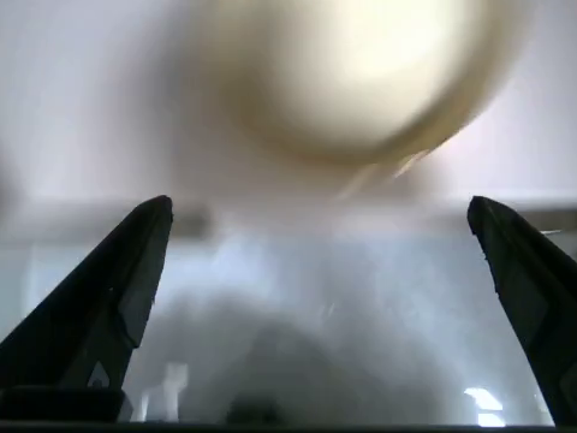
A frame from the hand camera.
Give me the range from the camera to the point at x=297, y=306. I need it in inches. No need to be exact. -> 26
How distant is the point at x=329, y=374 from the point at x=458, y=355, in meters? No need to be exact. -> 0.21
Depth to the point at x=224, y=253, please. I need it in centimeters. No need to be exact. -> 68
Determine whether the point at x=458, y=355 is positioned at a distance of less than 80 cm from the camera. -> Yes.
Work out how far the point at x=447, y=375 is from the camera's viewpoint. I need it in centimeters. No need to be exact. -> 61
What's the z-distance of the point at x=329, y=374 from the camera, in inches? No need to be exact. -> 25
